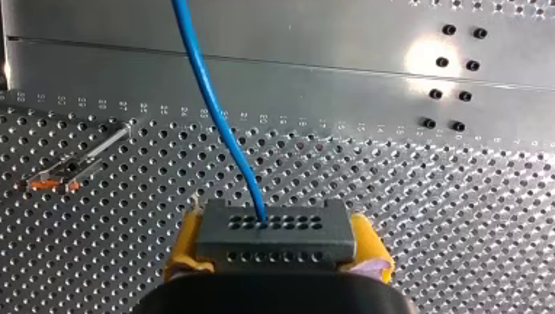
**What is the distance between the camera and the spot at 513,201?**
About 47.5 cm from the camera.

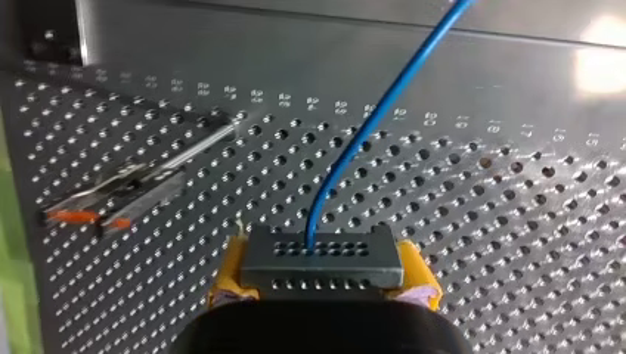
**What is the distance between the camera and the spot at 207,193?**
About 35.0 cm from the camera.

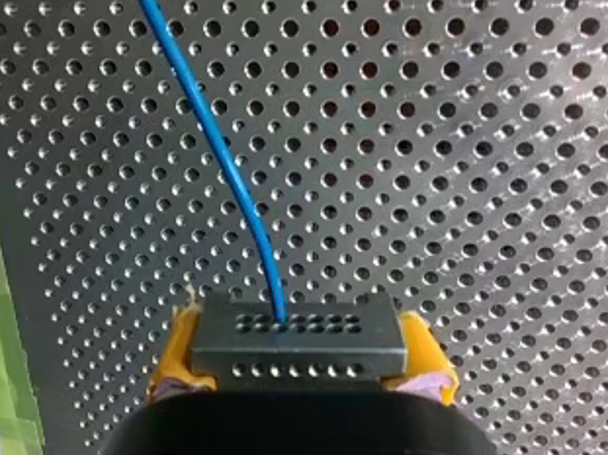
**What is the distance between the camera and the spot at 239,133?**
About 32.6 cm from the camera.

